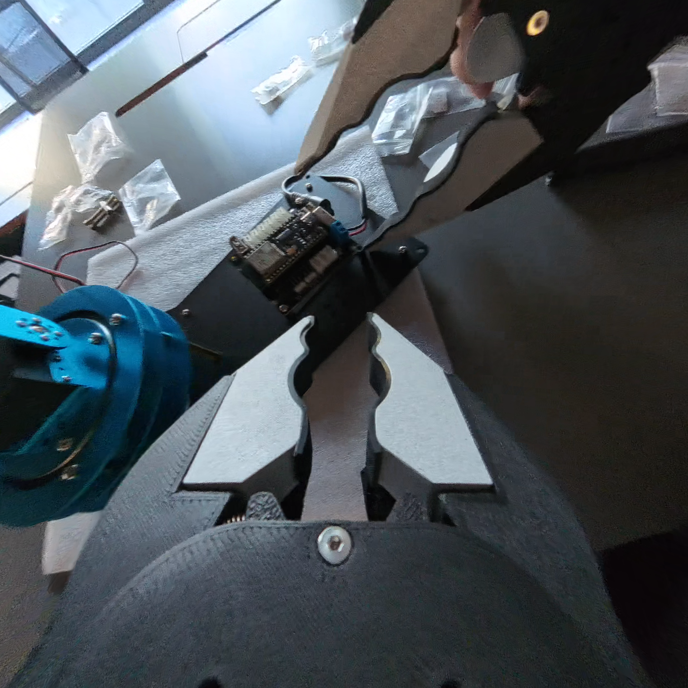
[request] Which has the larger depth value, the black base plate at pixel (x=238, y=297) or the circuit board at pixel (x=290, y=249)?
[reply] The black base plate
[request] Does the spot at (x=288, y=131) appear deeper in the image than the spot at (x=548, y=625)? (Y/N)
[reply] Y
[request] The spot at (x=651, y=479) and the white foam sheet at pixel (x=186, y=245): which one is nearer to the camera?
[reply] The spot at (x=651, y=479)
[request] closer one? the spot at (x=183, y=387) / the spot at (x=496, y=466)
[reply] The spot at (x=496, y=466)
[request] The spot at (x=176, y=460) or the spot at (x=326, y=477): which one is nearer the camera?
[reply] The spot at (x=176, y=460)
